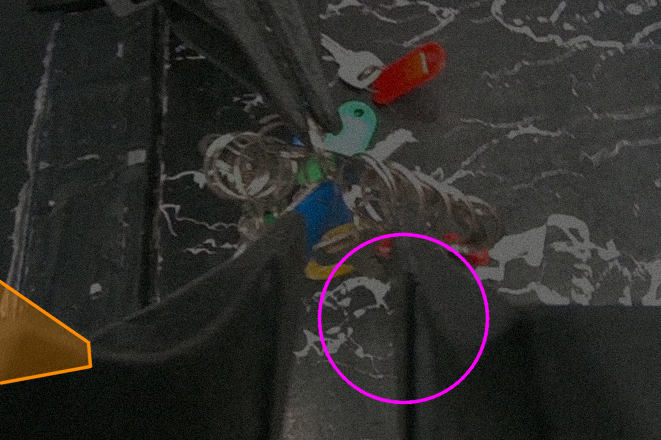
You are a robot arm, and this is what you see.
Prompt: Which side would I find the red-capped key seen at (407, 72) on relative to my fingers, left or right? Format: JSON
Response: {"value": "right"}

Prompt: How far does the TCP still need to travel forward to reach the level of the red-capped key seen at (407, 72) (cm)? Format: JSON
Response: {"value_cm": 15.3}

